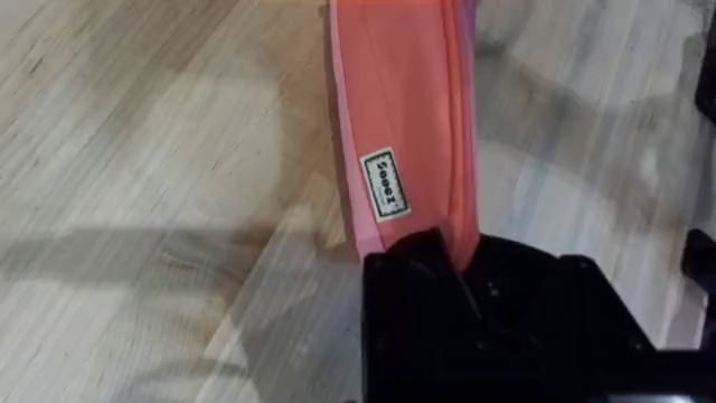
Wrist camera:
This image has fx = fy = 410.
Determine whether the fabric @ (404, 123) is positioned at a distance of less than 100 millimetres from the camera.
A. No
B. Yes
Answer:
A
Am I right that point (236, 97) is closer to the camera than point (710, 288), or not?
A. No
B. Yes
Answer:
B
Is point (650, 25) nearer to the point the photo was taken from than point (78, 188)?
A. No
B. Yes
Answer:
A
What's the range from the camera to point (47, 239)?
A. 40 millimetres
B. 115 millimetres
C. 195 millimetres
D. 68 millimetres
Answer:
C
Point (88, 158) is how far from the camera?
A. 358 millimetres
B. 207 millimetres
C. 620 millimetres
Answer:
B
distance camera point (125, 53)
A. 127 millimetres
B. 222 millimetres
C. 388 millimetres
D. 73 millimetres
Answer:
B
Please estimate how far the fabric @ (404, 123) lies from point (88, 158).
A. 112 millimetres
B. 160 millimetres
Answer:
B
